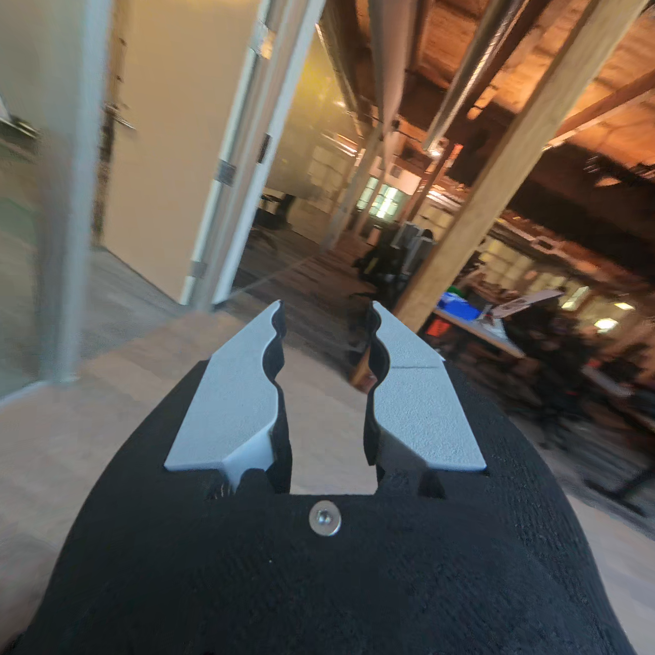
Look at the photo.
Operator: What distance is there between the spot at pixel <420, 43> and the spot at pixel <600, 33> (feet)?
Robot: About 12.1ft.
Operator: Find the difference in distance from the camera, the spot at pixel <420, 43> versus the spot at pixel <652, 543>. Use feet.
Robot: Depth difference is 5.5ft.
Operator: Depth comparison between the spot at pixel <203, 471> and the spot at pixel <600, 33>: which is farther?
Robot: Farther: the spot at pixel <600, 33>
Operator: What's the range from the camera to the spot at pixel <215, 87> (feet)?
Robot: Around 4.8ft.
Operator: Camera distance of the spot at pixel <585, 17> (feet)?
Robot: Around 4.0ft.
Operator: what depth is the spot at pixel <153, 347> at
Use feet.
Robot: 4.9ft, roughly.
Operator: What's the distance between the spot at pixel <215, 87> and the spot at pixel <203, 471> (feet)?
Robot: 6.6ft or so.
